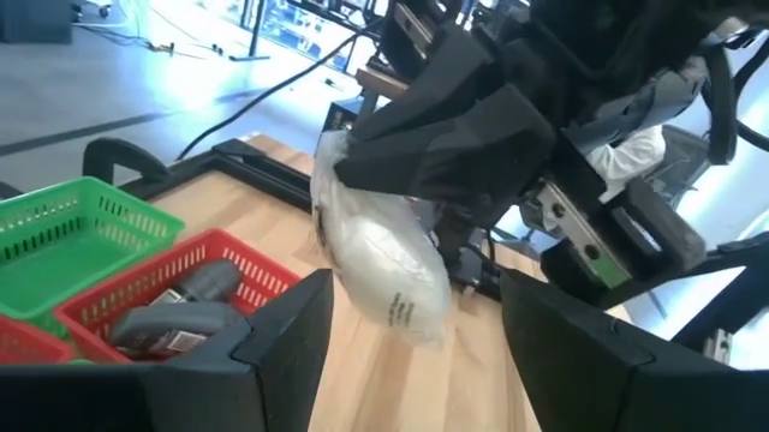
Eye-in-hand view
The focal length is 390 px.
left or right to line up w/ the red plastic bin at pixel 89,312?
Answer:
left
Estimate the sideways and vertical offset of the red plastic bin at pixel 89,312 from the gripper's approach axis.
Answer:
left: 8.8 inches and down: 4.0 inches
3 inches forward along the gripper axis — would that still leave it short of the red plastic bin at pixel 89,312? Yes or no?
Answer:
yes
